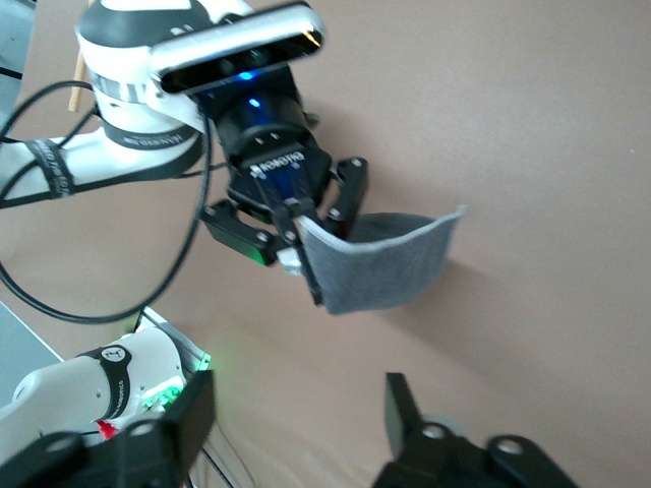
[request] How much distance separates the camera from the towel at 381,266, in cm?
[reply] about 23.4 cm
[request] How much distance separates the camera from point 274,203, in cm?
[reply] about 26.5 cm
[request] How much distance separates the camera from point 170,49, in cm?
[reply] about 23.1 cm
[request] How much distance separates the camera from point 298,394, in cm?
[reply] about 66.5 cm
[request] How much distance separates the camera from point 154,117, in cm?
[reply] about 31.5 cm
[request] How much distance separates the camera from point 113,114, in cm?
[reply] about 31.3 cm
